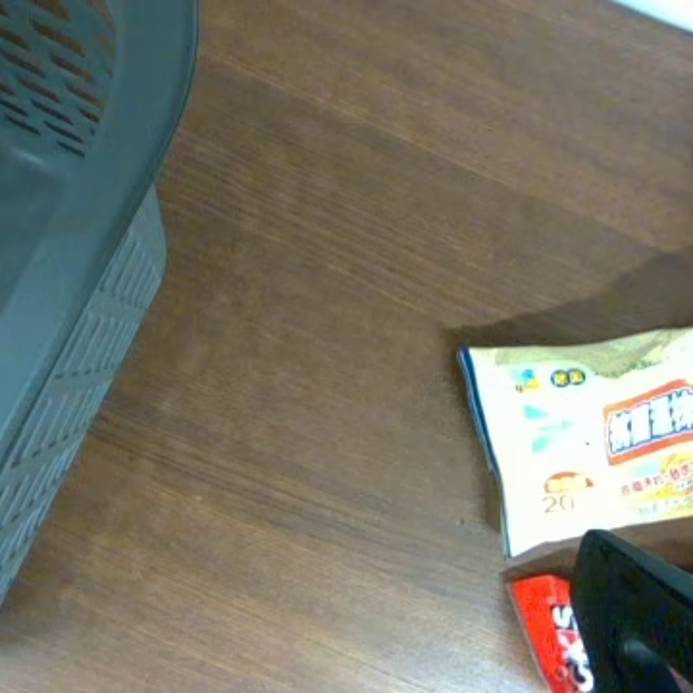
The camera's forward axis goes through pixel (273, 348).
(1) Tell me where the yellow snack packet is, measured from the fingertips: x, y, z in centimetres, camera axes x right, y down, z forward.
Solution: 24.5, 1.4, 29.0
